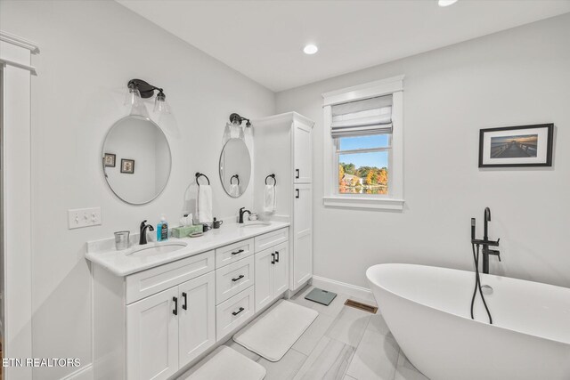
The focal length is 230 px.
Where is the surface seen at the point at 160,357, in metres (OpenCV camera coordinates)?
(-0.78, 1.05, 1.43)

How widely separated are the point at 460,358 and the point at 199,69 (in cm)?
308

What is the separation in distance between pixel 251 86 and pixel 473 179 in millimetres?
2634

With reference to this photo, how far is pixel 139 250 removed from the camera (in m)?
1.67

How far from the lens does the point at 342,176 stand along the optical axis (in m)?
2.94

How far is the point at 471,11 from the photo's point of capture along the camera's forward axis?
5.77 ft

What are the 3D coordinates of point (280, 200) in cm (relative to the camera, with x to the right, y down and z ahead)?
(-6, 13, 276)

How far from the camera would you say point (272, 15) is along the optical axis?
1.80 metres

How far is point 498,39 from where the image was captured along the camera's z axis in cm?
202

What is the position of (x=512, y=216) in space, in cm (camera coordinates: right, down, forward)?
(198, 23, 199)

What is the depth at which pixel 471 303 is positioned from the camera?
1880mm

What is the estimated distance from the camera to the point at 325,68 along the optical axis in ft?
8.66

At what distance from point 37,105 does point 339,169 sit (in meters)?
2.71

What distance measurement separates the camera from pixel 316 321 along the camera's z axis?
227 centimetres

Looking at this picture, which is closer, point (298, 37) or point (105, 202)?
point (105, 202)

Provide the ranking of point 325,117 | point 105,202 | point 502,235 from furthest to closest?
1. point 325,117
2. point 502,235
3. point 105,202

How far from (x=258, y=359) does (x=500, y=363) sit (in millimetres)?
1545

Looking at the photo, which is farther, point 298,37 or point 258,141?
point 258,141

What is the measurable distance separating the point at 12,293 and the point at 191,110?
175cm

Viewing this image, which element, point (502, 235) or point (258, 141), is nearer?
point (502, 235)

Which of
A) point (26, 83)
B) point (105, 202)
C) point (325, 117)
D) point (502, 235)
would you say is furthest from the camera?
point (325, 117)

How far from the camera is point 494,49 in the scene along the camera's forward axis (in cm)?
203

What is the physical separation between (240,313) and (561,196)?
2.80 meters
